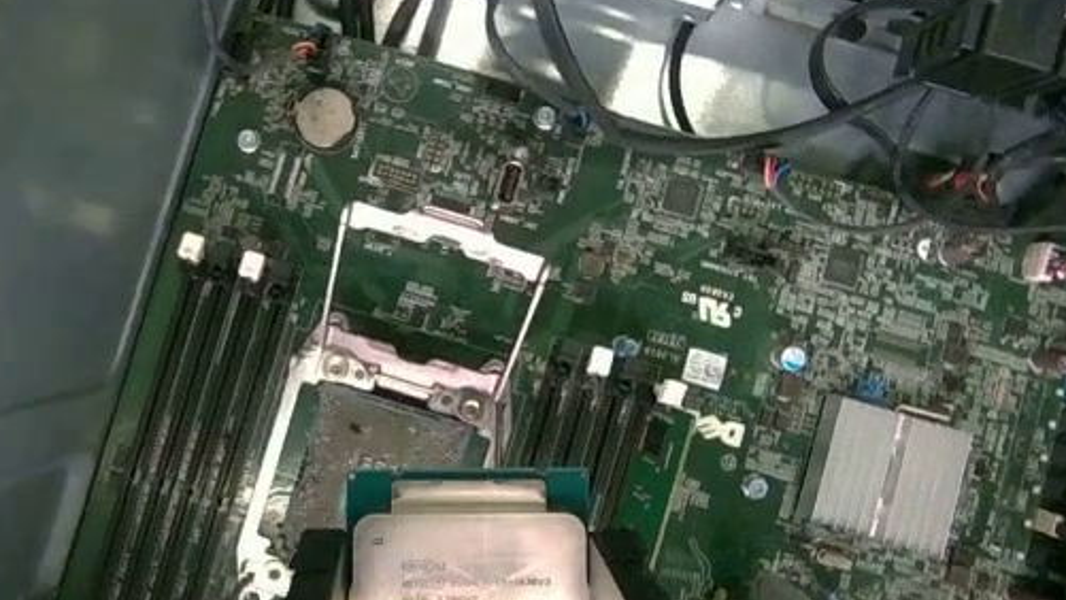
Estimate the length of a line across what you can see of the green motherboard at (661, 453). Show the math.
True size ≈ 30.3 cm
Edges: (144, 319), (1031, 550)
Size in pixels = √((1031 − 144)² + (550 − 319)²) = 917 px
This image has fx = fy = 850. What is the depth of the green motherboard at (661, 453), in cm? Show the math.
Distance = focal length × true size / size in pixels = 850 × 30.3 / 917 = 28.1 cm
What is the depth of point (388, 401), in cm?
27.7
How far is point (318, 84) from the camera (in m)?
0.289
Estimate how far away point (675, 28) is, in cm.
30.1
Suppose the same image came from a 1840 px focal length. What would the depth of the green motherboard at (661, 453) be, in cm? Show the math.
Distance = focal length × true size / size in pixels = 1840 × 30.3 / 917 = 60.8 cm
